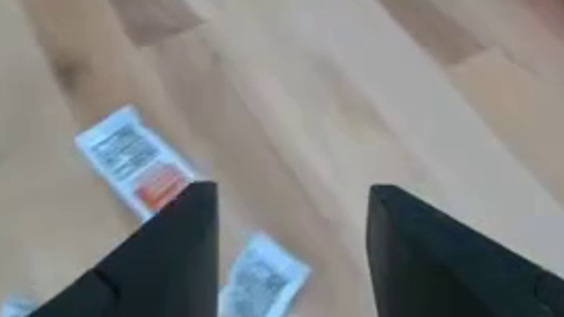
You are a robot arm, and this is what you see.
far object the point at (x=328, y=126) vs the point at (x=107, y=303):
point at (x=328, y=126)
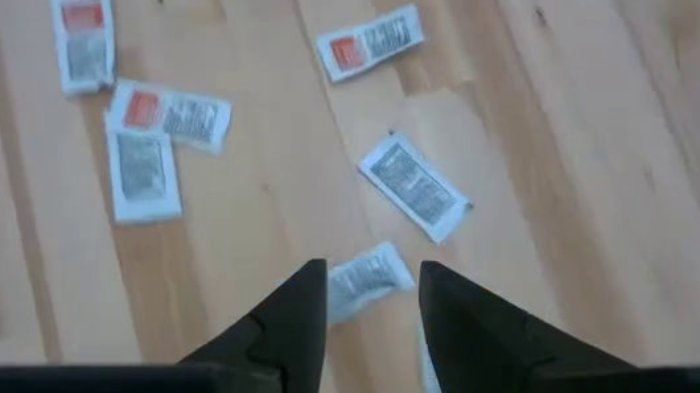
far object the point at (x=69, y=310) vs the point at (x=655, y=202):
point at (x=655, y=202)
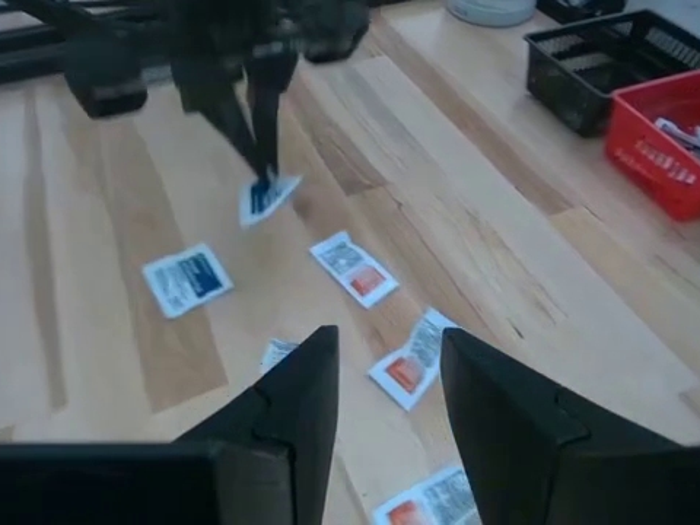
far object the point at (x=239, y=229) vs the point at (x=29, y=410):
point at (x=239, y=229)
